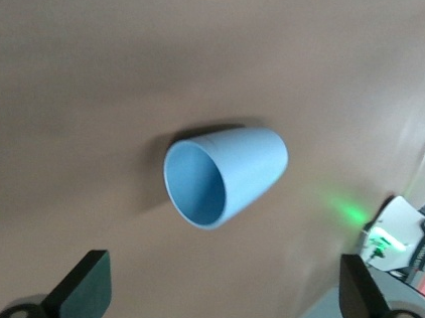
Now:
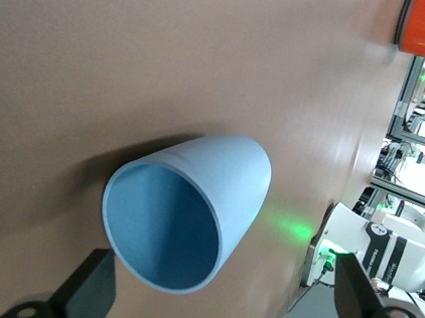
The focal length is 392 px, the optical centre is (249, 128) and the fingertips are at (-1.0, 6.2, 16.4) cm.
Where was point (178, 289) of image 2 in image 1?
[204, 227]
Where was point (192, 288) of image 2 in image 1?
[212, 228]
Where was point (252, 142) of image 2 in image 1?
[277, 137]
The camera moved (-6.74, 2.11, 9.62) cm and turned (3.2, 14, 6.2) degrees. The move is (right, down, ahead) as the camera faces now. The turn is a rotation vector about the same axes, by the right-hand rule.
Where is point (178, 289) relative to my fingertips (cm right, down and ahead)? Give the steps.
Match in image 1: (204, 227)
Lens distortion: small
Without the rotation = (204, 227) rotated by (-3.2, -14, -6.2) degrees = (114, 267)
Parallax in x = 114 - 178 = -64 px
Pixels from centre = 114 - 249 = -135 px
Depth = (focal length * move right - pixels from centre * move ahead) / parallax = (392 * (-6.74) - (-135) * 9.62) / (-64) = (-2642.08 - (-1298.7)) / (-64) = -1343.38 / (-64) = 21.0 cm
Right of the camera = (x - centre x) * depth / focal length = (178 - 249) * 21.0 / 392 = -3.8 cm
Down from the camera = (y - centre y) * depth / focal length = (289 - 128) * 21.0 / 392 = 8.6 cm
From the fingertips = (right, down, depth) - fingertips = (-3.8, 8.6, 21.0) - (-1.0, 6.2, 16.4) = (-2.8, 2.4, 4.6) cm
Between the fingers? no
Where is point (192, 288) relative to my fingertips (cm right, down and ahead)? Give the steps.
Match in image 1: (212, 228)
Lens distortion: small
Without the rotation = (212, 228) rotated by (-3.2, -14, -6.2) degrees = (123, 267)
Parallax in x = 123 - 192 = -69 px
Pixels from centre = 123 - 249 = -126 px
Depth = (focal length * move right - pixels from centre * move ahead) / parallax = (392 * (-6.74) - (-126) * 9.62) / (-69) = (-2642.08 - (-1212.12)) / (-69) = -1429.96 / (-69) = 20.7 cm
Right of the camera = (x - centre x) * depth / focal length = (192 - 249) * 20.7 / 392 = -3.0 cm
Down from the camera = (y - centre y) * depth / focal length = (288 - 128) * 20.7 / 392 = 8.4 cm
From the fingertips = (right, down, depth) - fingertips = (-3.0, 8.4, 20.7) - (-1.0, 6.2, 16.4) = (-2.0, 2.2, 4.3) cm
Between the fingers? no
